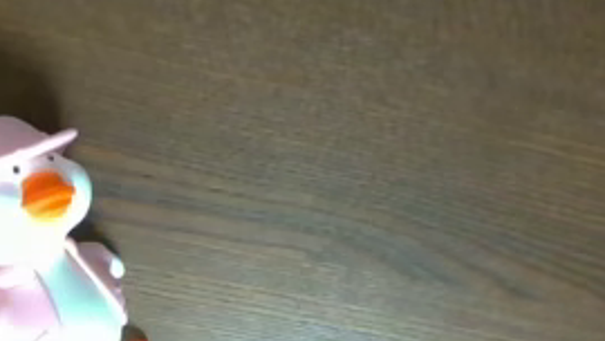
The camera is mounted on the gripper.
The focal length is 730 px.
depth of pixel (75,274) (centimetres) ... 25.3
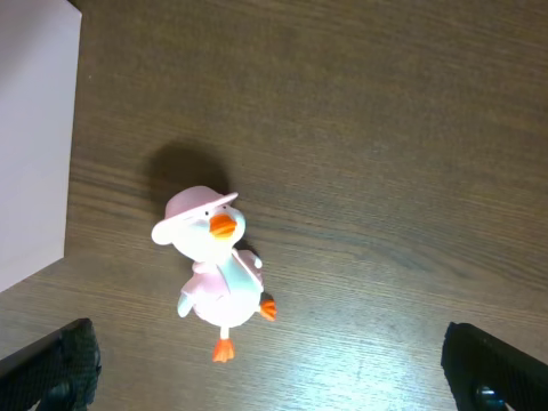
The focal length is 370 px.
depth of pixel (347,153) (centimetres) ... 30.1
